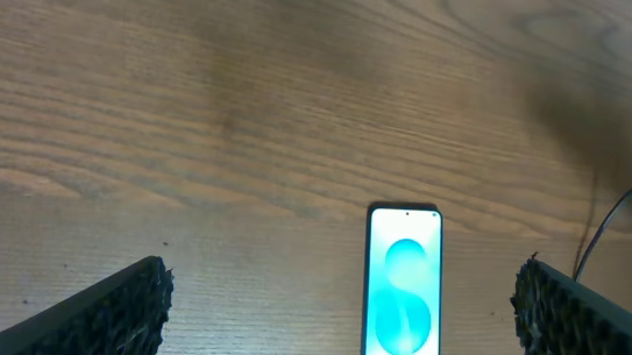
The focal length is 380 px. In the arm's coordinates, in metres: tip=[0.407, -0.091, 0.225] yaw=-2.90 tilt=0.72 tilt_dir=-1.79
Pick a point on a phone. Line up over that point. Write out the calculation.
Phone: at (402, 321)
Spot straight below the gripper: (241, 233)
Gap right in the picture: about 0.142 m
Gap up in the picture: about -0.079 m
Picture right, in the arm's axes = (cos(yaw), sin(yaw)) = (cos(-2.90), sin(-2.90)) = (-0.971, -0.239)
Picture up, in the arm's axes = (-sin(yaw), cos(yaw)) = (0.239, -0.971)
Move = gap right * picture right + gap up * picture up = 0.142 * (-0.971, -0.239) + (-0.079) * (0.239, -0.971) = (-0.157, 0.043) m
New position = tip + move = (0.407, -0.091) + (-0.157, 0.043) = (0.250, -0.048) m
Length of the move = sqrt((-0.157)^2 + 0.043^2) = 0.163 m
Lined up before the move (within 0.02 m)? 0.163 >= 0.02, so no
